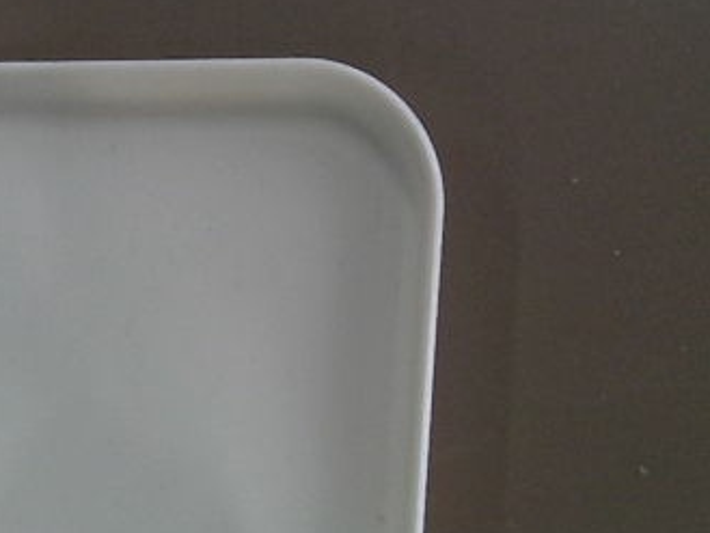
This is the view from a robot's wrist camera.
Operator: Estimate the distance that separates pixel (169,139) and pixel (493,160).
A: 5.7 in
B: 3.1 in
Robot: B
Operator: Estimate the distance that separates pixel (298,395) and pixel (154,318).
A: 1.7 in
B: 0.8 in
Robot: A
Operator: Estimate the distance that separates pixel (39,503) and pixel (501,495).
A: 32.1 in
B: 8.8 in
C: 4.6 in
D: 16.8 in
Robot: C
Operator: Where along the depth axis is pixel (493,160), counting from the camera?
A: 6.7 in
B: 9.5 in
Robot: B
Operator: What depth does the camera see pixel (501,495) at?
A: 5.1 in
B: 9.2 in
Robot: B
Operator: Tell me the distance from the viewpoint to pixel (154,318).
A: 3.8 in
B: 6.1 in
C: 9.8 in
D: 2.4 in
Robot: C
